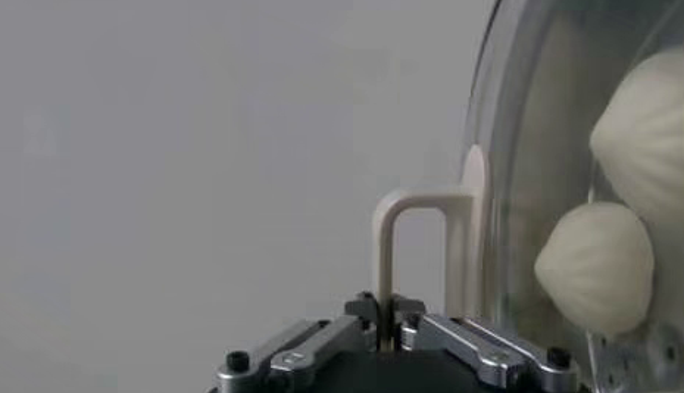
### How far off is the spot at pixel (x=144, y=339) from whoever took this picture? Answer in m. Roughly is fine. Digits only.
0.55

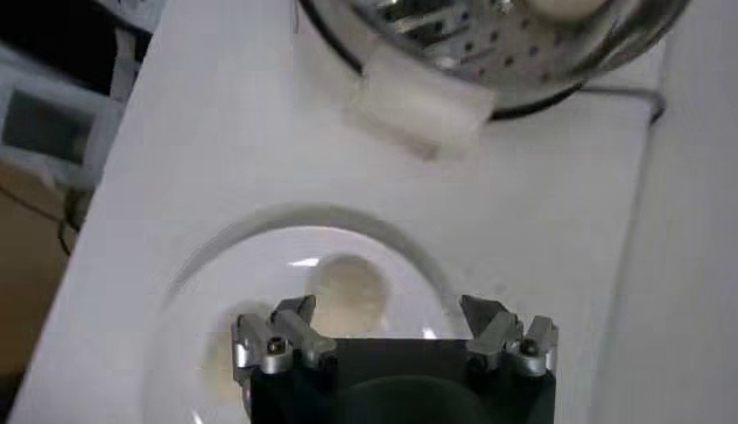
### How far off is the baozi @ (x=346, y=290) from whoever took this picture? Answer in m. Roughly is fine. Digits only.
0.39

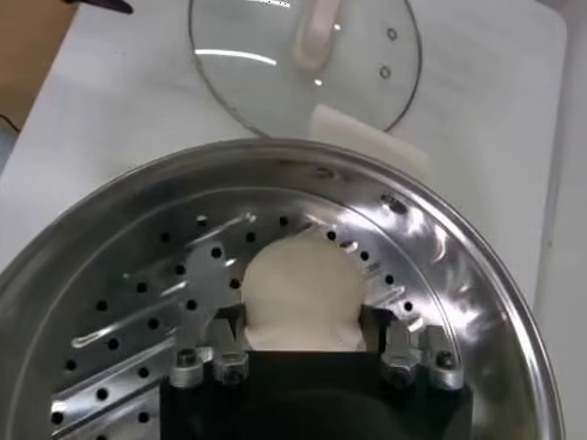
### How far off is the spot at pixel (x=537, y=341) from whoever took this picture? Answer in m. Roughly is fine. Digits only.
0.24

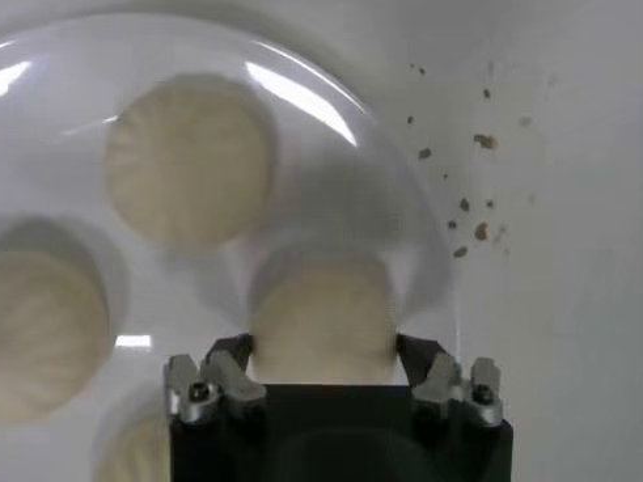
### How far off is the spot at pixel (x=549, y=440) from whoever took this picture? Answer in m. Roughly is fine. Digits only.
0.28

